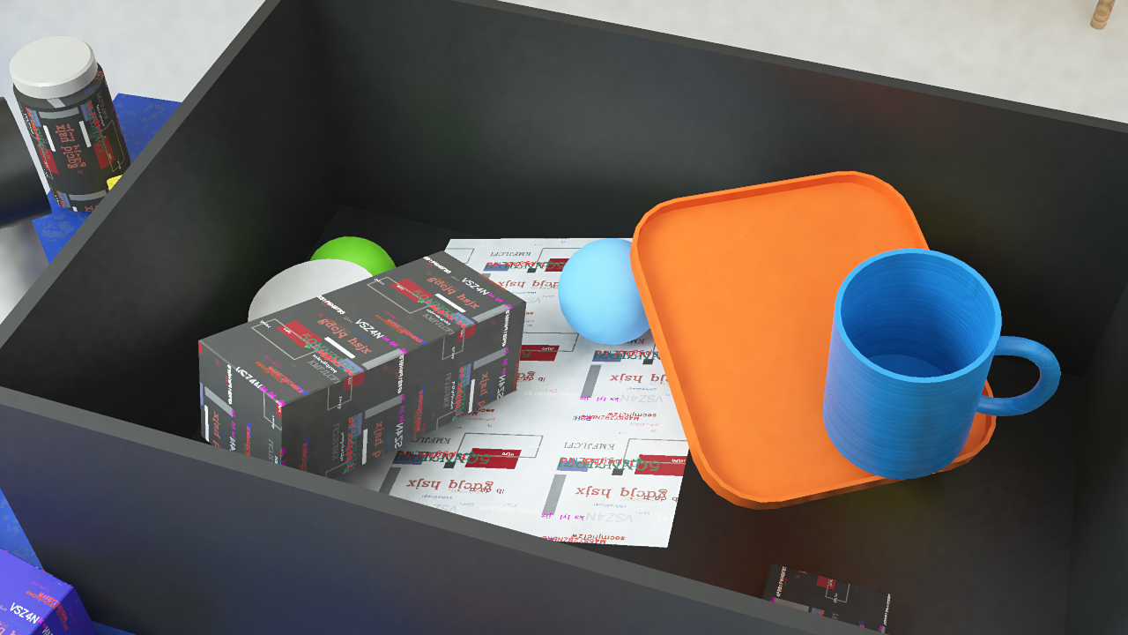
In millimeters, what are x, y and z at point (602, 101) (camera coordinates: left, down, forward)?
(-26, -148, 906)

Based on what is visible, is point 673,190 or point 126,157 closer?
point 673,190

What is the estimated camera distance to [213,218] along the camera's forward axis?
34.00 inches

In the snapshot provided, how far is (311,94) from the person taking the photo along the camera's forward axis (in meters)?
0.96

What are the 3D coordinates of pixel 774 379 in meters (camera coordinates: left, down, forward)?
(-0.123, 0.036, 0.773)

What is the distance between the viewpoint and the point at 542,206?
997 mm

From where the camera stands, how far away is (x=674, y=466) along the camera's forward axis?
0.74 m

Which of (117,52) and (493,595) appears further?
(117,52)

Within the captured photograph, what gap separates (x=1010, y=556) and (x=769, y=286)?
0.24 meters

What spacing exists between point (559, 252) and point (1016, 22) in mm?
1812

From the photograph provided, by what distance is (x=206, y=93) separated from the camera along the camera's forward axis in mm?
817

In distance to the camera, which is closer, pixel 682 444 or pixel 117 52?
pixel 682 444

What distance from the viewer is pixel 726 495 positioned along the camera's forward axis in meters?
0.73

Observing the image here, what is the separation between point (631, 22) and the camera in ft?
8.04

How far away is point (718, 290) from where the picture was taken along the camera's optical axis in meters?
0.80

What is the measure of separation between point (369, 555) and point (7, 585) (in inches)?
9.85

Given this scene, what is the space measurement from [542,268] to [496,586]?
0.34m
